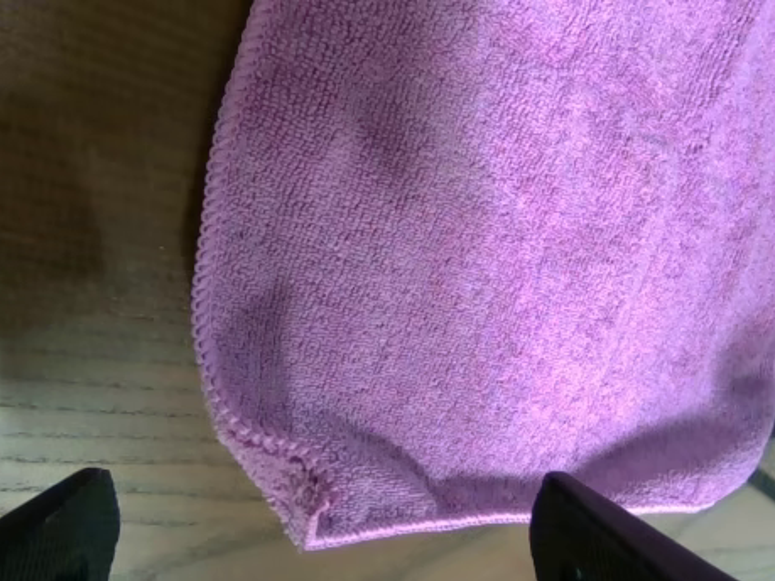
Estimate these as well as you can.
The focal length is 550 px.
Q: Give the depth of the soft orchid-purple microfibre cloth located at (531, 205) relative to the camera. I need it in centimeters. Leave out the unit.
A: 18.3
Q: What is the lateral distance, with direction, from the gripper tips to the soft orchid-purple microfibre cloth in centimeters? Leave out the unit. Use signs: + is right.
A: 7.1
Q: Along the tool's up/down axis, how far is the soft orchid-purple microfibre cloth from the gripper's pointing line in centimeters? Leave out the unit. Positive means down.
A: -2.1
